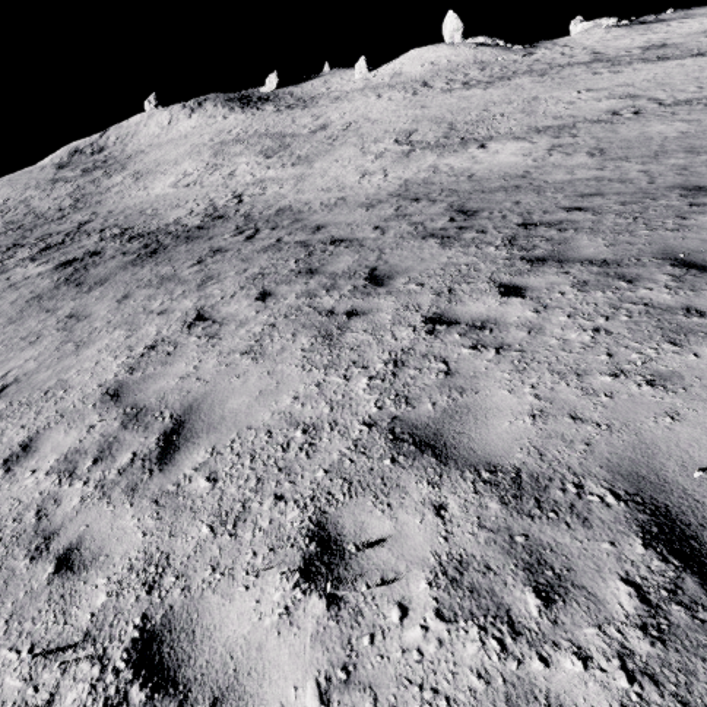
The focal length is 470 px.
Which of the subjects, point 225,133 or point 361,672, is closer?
point 361,672

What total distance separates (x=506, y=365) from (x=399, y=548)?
6.91ft

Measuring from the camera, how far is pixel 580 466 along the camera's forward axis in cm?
285

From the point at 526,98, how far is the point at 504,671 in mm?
30704

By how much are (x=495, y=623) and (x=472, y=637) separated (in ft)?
0.44

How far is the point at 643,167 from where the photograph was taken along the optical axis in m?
10.9

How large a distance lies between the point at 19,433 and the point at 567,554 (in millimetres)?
5934

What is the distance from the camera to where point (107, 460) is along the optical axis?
14.6ft

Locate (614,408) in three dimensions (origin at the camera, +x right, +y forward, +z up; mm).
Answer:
(1856, 3252, -397)

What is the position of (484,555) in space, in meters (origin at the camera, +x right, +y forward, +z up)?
(0.72, 2.47, -1.11)

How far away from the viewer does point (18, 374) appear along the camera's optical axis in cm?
744

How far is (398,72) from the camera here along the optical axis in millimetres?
53806

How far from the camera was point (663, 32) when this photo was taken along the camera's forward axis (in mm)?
36351

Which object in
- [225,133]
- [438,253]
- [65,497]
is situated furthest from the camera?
[225,133]

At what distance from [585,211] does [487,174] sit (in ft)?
23.1

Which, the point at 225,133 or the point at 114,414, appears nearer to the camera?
the point at 114,414

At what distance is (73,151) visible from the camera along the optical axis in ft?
213

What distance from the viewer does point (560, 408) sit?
340 centimetres

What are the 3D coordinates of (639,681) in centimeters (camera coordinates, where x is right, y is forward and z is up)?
(116, 177, -133)

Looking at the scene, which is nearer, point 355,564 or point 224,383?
point 355,564

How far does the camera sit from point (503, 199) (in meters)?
11.0

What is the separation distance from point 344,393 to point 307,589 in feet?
6.81

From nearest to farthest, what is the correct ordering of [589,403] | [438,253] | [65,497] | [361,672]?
[361,672]
[589,403]
[65,497]
[438,253]
